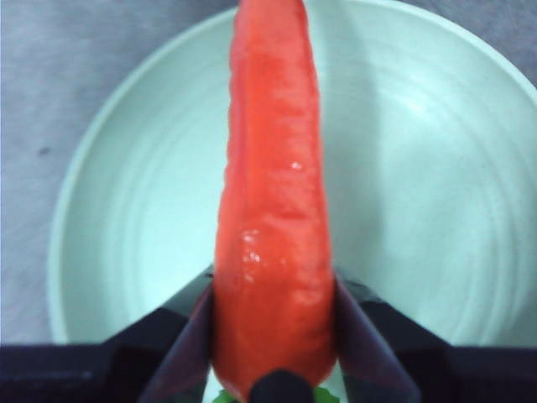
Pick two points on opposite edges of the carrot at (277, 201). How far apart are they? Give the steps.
Physical size ≈ 3.0 cm
Edge pixels: (221, 201), (325, 201)
Size in pixels = 325 − 221 = 104 px
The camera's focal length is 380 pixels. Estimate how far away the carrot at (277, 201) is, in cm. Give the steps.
Depth = focal length × physical size ÷ size in pixels = 380 × 3.0 ÷ 104 = 11.0 cm
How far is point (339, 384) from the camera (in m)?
0.15
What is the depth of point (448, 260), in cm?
14.7
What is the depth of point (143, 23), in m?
0.20
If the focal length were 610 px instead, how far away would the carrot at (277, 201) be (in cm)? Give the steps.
Depth = focal length × physical size ÷ size in pixels = 610 × 3.0 ÷ 104 = 17.6 cm
